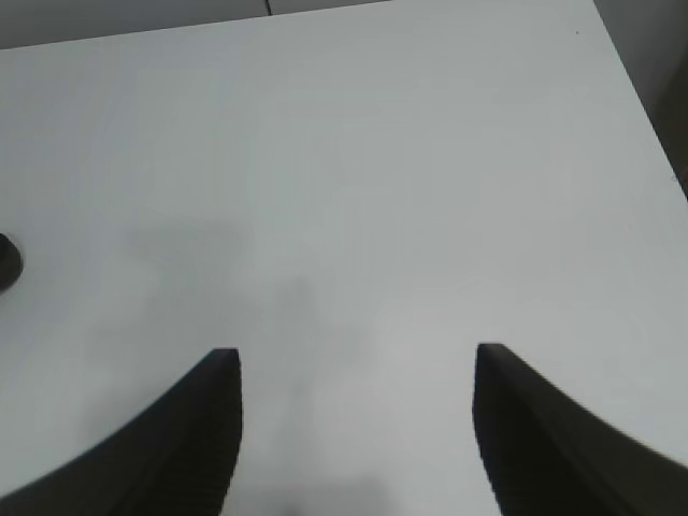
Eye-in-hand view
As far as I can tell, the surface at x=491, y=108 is 18.6 in from the camera.
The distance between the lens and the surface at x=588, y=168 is 16.8 in.
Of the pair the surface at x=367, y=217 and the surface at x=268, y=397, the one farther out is the surface at x=367, y=217.
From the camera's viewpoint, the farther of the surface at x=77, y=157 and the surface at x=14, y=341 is the surface at x=77, y=157.
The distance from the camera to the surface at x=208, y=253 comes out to 16.4 in.
